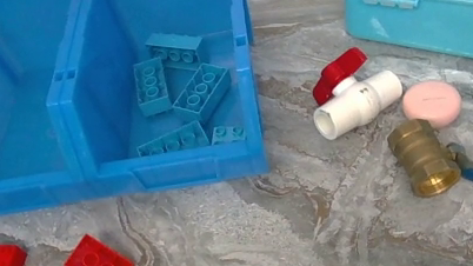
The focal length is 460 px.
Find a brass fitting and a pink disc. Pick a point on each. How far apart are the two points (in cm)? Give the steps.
Brass fitting: pixel (428, 165), depth ≈ 35.2 cm
Pink disc: pixel (433, 100), depth ≈ 40.3 cm
Difference in the image plane ≈ 6.6 cm
Depth difference = 40.3 − 35.2 = 5.1 cm
Straight-line distance = √(difference in the image plane² + depth difference²) = √(6.6² + 5.1²) = 8.3 cm
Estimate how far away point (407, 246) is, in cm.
35.7
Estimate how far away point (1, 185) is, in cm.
40.1
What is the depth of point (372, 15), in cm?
45.2
